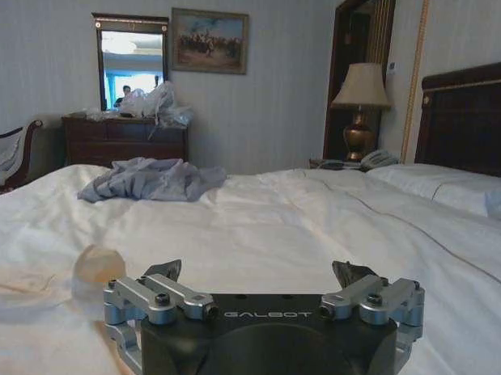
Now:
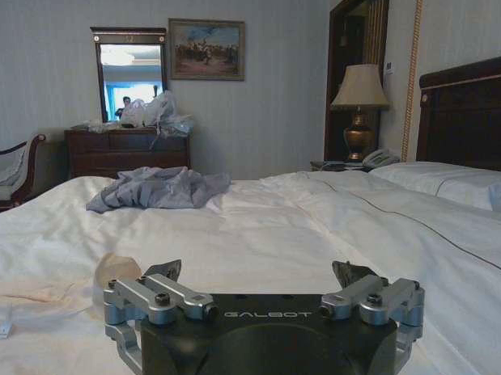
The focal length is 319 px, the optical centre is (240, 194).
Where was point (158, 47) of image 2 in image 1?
[160, 36]
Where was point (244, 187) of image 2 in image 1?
[240, 182]
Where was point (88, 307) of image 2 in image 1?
[68, 299]
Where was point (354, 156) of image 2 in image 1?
[352, 155]
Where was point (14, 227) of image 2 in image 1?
[2, 213]
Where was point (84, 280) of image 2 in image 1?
[66, 272]
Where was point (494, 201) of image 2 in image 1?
[490, 208]
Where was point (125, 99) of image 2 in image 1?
[125, 87]
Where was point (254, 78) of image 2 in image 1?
[256, 73]
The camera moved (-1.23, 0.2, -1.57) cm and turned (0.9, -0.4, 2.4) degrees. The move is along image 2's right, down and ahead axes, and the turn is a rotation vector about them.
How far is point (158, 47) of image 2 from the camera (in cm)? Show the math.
In image 1: (160, 36)
Lens distortion: small
Without the rotation = (160, 36) rotated by (-0.9, 0.4, -2.4) degrees = (157, 46)
Shift in x = 157 - 158 = -1 px, too small to triangulate
Estimated depth ≈ 334.4 cm
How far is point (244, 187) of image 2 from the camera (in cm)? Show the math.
In image 1: (240, 182)
Lens distortion: small
Without the rotation = (240, 182) rotated by (-0.9, 0.4, -2.4) degrees = (242, 187)
Shift in x = 242 - 244 = -2 px, too small to triangulate
Estimated depth ≈ 160.7 cm
